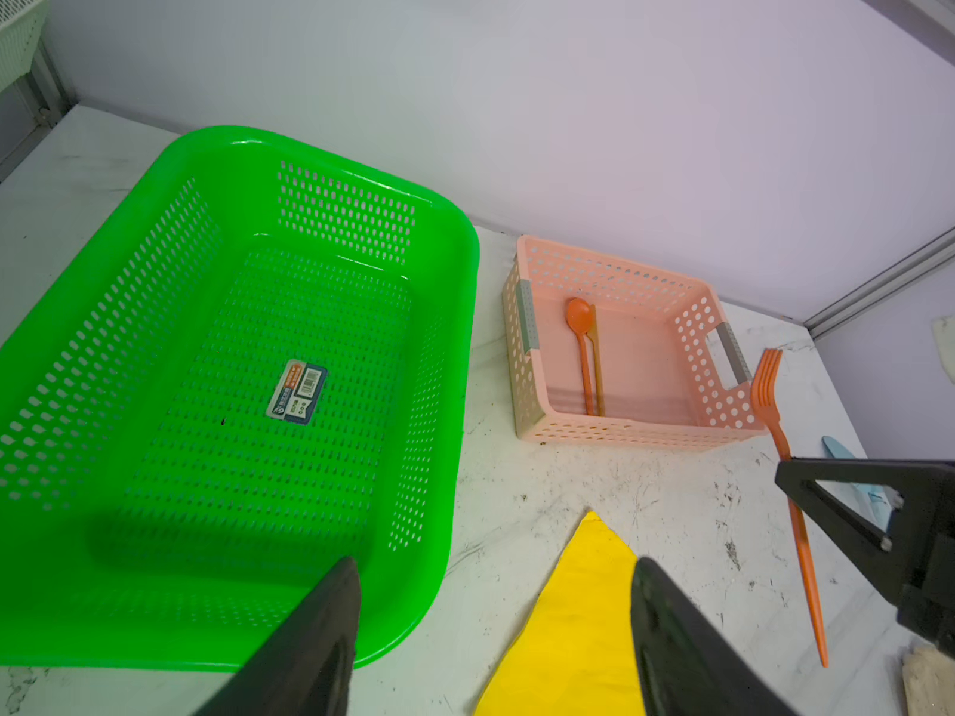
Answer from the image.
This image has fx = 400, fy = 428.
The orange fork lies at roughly 27.1 cm from the camera.
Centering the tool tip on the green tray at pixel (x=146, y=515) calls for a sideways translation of 24.7 cm to the left.
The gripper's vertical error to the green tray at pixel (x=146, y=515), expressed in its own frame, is 13.6 cm down.
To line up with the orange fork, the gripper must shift right.
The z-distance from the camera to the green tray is 28.4 cm.
